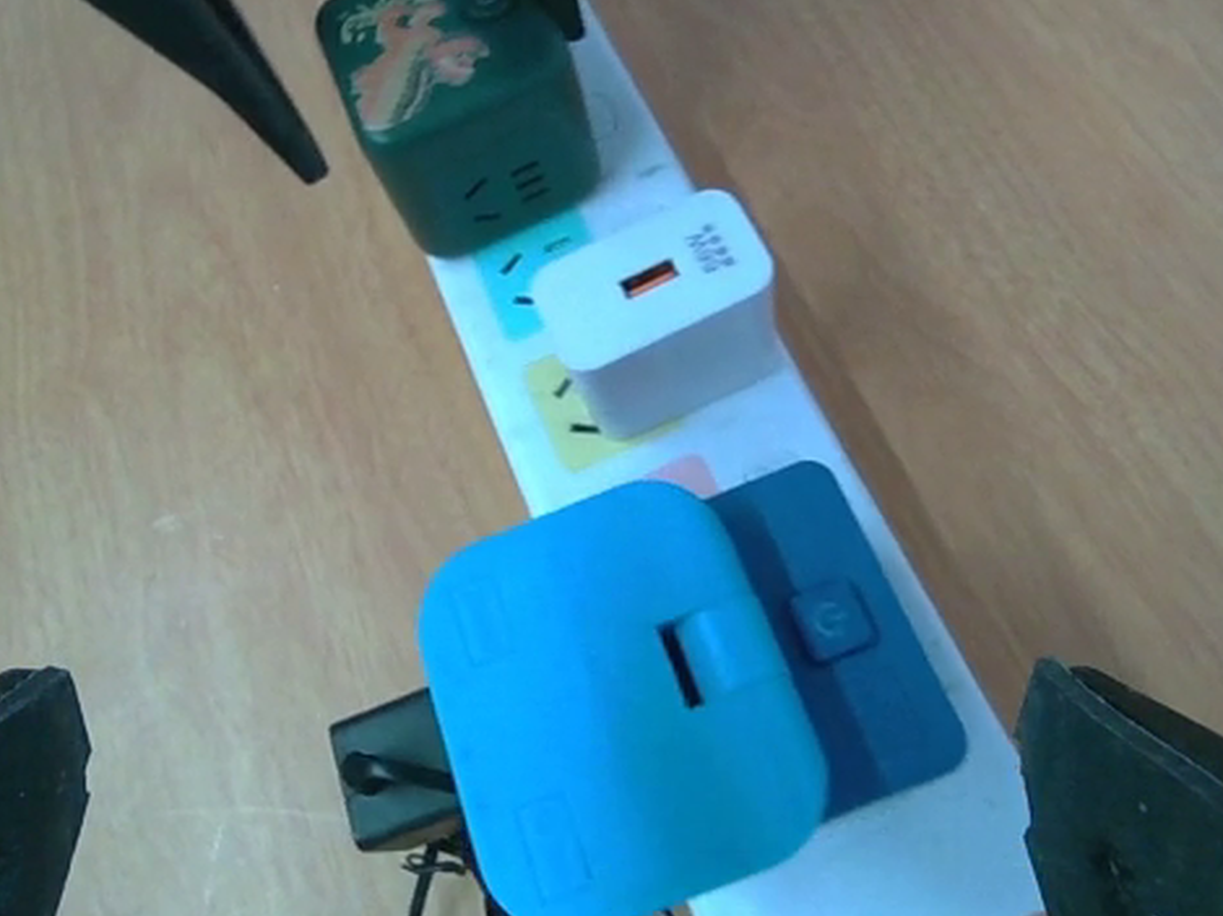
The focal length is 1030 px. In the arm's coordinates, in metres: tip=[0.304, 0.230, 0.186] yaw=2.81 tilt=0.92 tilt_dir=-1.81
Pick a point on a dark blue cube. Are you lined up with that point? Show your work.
Dark blue cube: pixel (862, 657)
Spot straight below the gripper: (605, 780)
Offset right in the image ≈ 0.043 m
Offset up in the image ≈ 0.021 m
Image right, in the arm's axes = (cos(yaw), sin(yaw)) = (cos(2.81), sin(2.81)) = (-0.946, 0.326)
Image up, in the arm's axes = (-sin(yaw), cos(yaw)) = (-0.326, -0.946)
Move = offset right × image right + offset up × image up = 0.043 × (-0.946, 0.326) + 0.021 × (-0.326, -0.946) = (-0.048, -0.006) m
Target = tip + move = (0.304, 0.230) + (-0.048, -0.006) = (0.256, 0.224) m
Length of the move = √((-0.048)² + (-0.006)²) = 0.048 m
Lined up (within 0.02 m)? 0.048 ≥ 0.02, so no
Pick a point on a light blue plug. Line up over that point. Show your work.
Light blue plug: pixel (615, 722)
Spot straight below the gripper: (605, 780)
Offset right in the image ≈ 0.002 m
Offset up in the image ≈ 0.009 m
Image right, in the arm's axes = (cos(yaw), sin(yaw)) = (cos(2.81), sin(2.81)) = (-0.946, 0.326)
Image up, in the arm's axes = (-sin(yaw), cos(yaw)) = (-0.326, -0.946)
Move = offset right × image right + offset up × image up = 0.002 × (-0.946, 0.326) + 0.009 × (-0.326, -0.946) = (-0.005, -0.008) m
Target = tip + move = (0.304, 0.230) + (-0.005, -0.008) = (0.299, 0.222) m
Length of the move = √((-0.005)² + (-0.008)²) = 0.009 m
Lined up before moving (within 0.02 m)? 0.009 < 0.02, so yes
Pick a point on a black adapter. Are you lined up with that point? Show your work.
Black adapter: pixel (383, 755)
Spot straight below the gripper: (605, 780)
Offset right in the image ≈ -0.045 m
Offset up in the image ≈ 0.008 m
Image right, in the arm's axes = (cos(yaw), sin(yaw)) = (cos(2.81), sin(2.81)) = (-0.946, 0.326)
Image up, in the arm's axes = (-sin(yaw), cos(yaw)) = (-0.326, -0.946)
Move = offset right × image right + offset up × image up = -0.045 × (-0.946, 0.326) + 0.008 × (-0.326, -0.946) = (0.040, -0.022) m
Target = tip + move = (0.304, 0.230) + (0.040, -0.022) = (0.344, 0.208) m
Length of the move = √(0.040² + (-0.022)²) = 0.046 m
Lined up (within 0.02 m)? 0.046 ≥ 0.02, so no
